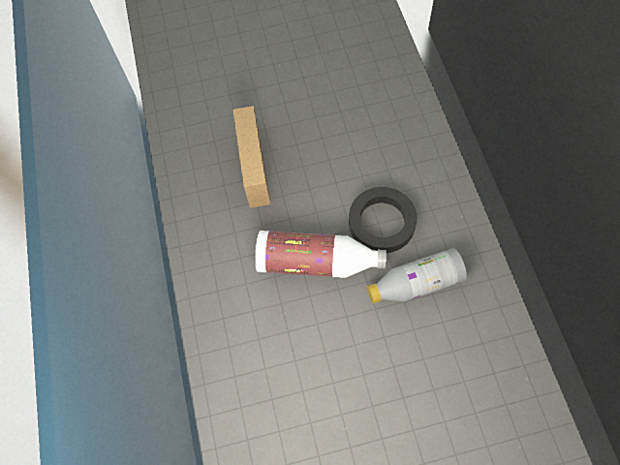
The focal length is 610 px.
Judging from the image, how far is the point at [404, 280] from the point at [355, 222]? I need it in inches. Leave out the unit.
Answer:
5
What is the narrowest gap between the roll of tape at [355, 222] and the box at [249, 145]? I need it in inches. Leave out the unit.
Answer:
5
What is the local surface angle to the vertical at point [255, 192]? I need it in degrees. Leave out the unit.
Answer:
0
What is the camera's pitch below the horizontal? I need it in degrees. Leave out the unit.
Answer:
65
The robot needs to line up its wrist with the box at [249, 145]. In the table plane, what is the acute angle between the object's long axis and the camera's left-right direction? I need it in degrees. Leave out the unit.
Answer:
80
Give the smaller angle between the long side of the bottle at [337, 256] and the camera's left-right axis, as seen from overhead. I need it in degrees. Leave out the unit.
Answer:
5
